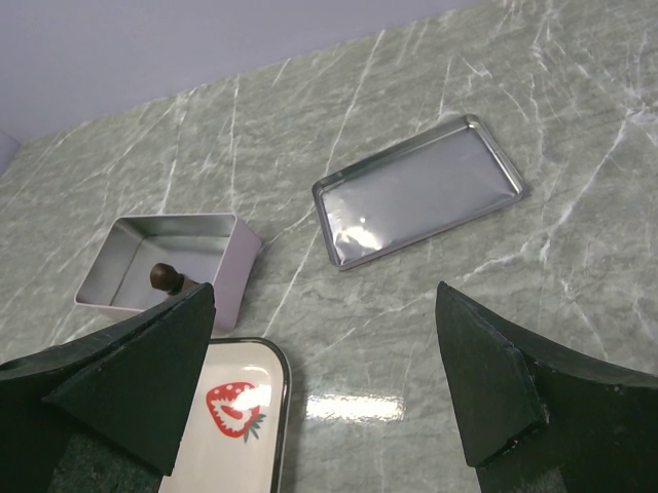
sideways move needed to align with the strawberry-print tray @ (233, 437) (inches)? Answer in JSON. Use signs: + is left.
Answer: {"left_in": 3.3}
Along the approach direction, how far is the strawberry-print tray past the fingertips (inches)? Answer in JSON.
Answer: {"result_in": 0.5}
